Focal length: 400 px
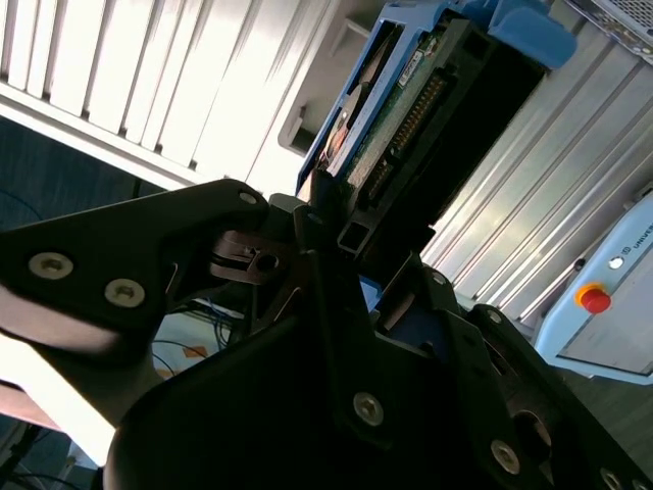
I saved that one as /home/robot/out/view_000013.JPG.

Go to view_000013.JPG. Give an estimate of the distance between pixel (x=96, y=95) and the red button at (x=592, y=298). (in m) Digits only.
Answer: 0.597
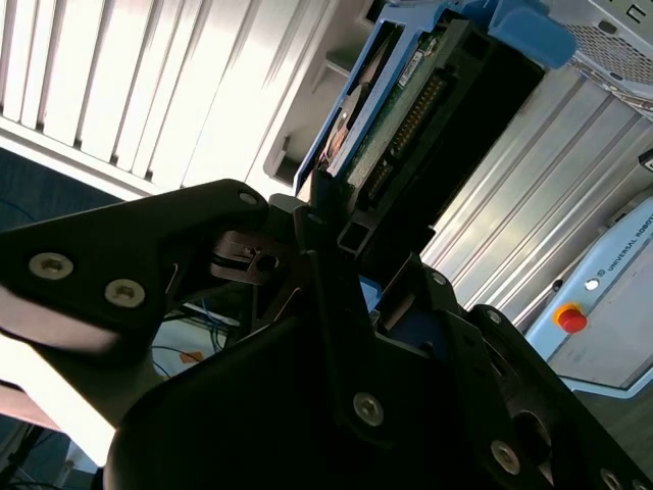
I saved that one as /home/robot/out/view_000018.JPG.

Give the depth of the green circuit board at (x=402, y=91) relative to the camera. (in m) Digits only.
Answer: 0.127
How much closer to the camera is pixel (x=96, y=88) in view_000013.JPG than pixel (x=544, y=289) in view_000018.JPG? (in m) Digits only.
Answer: 0.124
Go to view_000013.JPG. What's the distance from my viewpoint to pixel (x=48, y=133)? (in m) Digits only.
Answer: 0.428
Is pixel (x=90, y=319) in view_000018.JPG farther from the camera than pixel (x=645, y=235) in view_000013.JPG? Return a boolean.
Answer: False
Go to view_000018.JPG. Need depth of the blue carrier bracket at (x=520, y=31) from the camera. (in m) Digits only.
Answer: 0.098
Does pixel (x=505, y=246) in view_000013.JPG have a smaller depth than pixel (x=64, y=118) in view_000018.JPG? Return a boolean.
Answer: False
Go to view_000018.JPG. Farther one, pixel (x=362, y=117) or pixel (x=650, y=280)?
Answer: pixel (x=650, y=280)
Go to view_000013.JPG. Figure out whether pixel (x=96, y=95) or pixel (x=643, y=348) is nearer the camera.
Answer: pixel (x=96, y=95)
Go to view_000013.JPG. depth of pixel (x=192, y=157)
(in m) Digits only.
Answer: 0.447
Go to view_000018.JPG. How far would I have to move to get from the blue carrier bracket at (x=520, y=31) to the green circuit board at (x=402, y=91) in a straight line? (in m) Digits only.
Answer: 0.038
